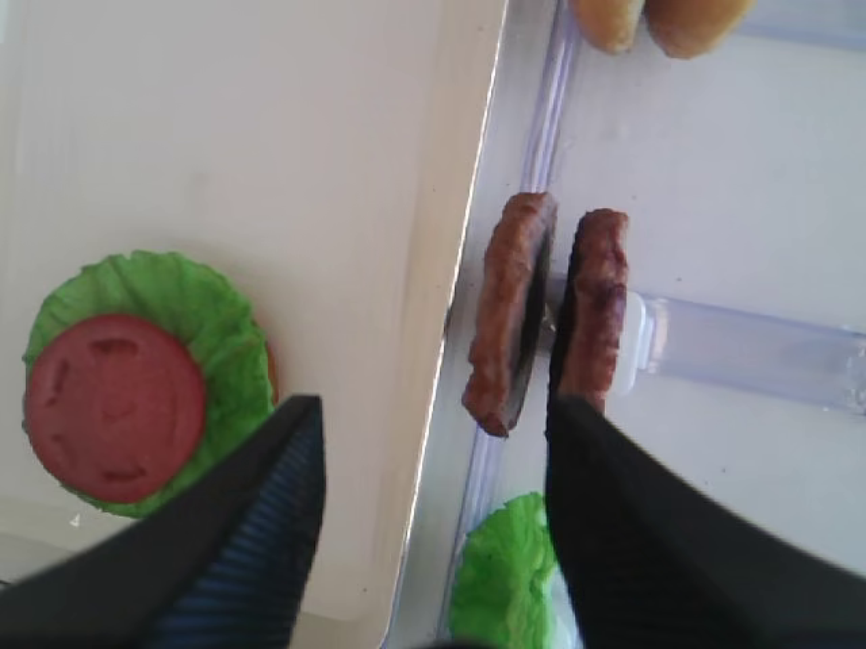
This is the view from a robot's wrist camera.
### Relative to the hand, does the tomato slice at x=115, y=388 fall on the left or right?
left

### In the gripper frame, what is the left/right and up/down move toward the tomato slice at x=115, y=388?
139mm left and 74mm down

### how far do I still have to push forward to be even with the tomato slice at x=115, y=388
approximately 154mm

